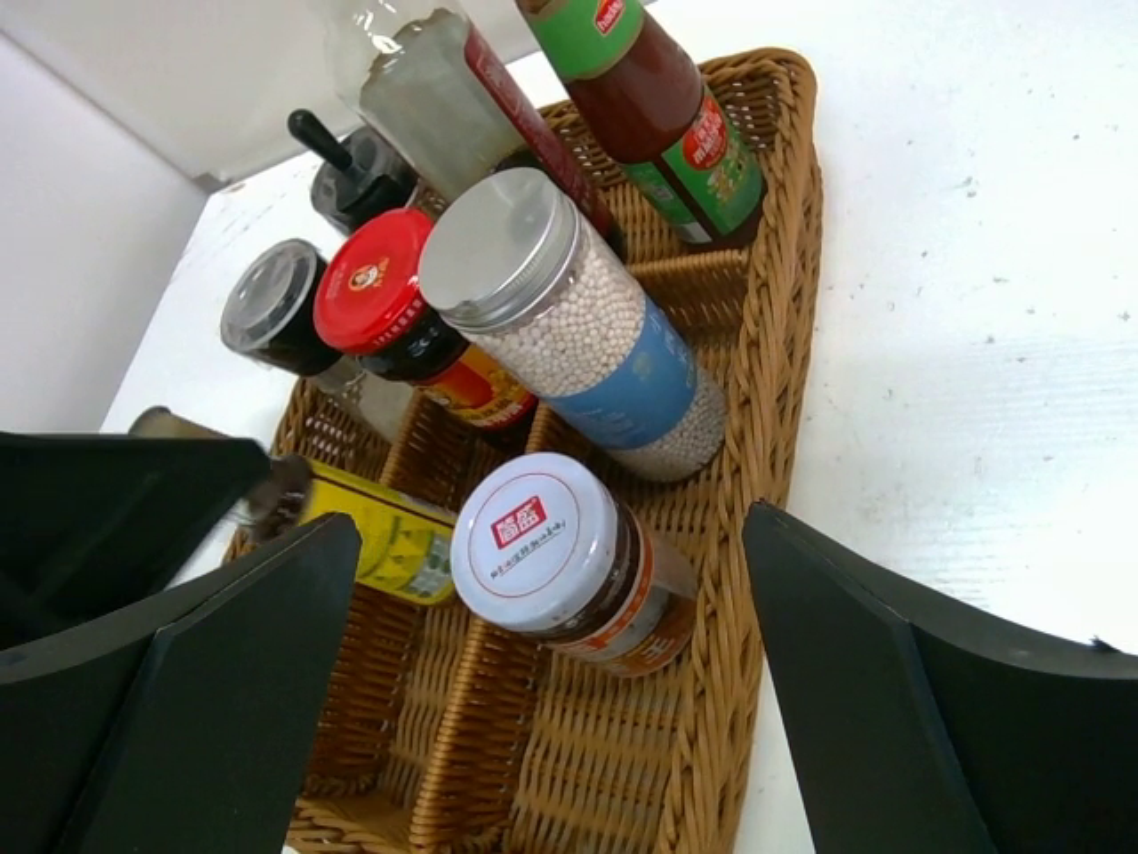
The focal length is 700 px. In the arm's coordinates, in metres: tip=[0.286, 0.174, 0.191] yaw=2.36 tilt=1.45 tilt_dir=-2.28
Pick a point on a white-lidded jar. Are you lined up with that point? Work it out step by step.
White-lidded jar: at (555, 561)
Going straight down, the gripper lands at: (729, 642)
Gap right in the picture ≈ -0.040 m
Gap up in the picture ≈ 0.023 m
Picture right, in the arm's axes = (cos(yaw), sin(yaw)) = (cos(2.36), sin(2.36)) = (-0.710, 0.704)
Picture up, in the arm's axes = (-sin(yaw), cos(yaw)) = (-0.704, -0.710)
Move = gap right × picture right + gap up × picture up = -0.040 × (-0.710, 0.704) + 0.023 × (-0.704, -0.710) = (0.012, -0.044) m
Target = tip + move = (0.286, 0.174) + (0.012, -0.044) = (0.298, 0.130) m
Distance to move = √(0.012² + (-0.044)²) = 0.046 m
Lined up (within 0.02 m)? 0.046 ≥ 0.02, so no
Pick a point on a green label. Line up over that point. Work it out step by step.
Green label: at (582, 34)
Going straight down, the gripper lands at: (729, 642)
Gap right in the picture ≈ 0.006 m, after correcting for the viewing angle (in raw pixels, the point is left of the landing spot)
Gap up in the picture ≈ 0.204 m
Picture right, in the arm's axes = (cos(yaw), sin(yaw)) = (cos(2.36), sin(2.36)) = (-0.710, 0.704)
Picture up, in the arm's axes = (-sin(yaw), cos(yaw)) = (-0.704, -0.710)
Move = gap right × picture right + gap up × picture up = 0.006 × (-0.710, 0.704) + 0.204 × (-0.704, -0.710) = (-0.148, -0.141) m
Target = tip + move = (0.286, 0.174) + (-0.148, -0.141) = (0.138, 0.033) m
Distance to move = √((-0.148)² + (-0.141)²) = 0.204 m
Lined up to begin with (within 0.02 m)? 0.204 ≥ 0.02, so no
